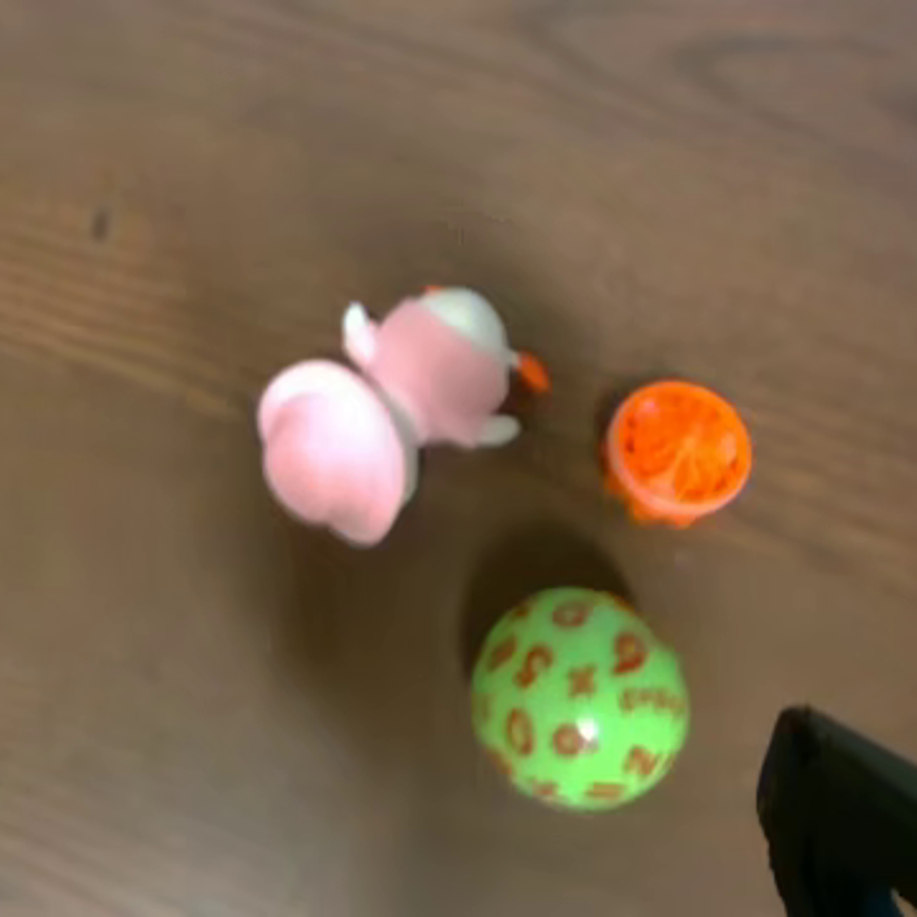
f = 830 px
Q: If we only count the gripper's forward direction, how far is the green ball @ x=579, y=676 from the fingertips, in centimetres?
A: Approximately 11 centimetres.
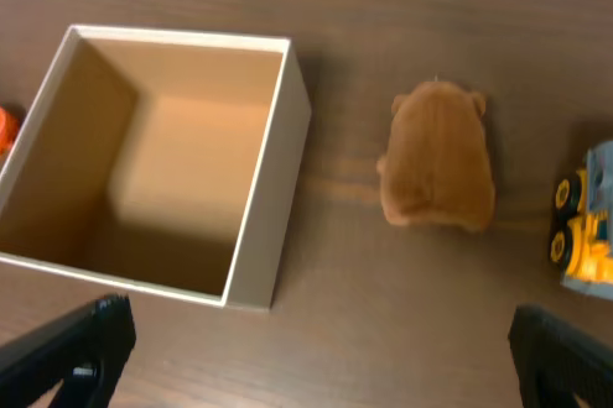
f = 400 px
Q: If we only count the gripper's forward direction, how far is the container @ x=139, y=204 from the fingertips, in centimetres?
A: Approximately 25 centimetres.
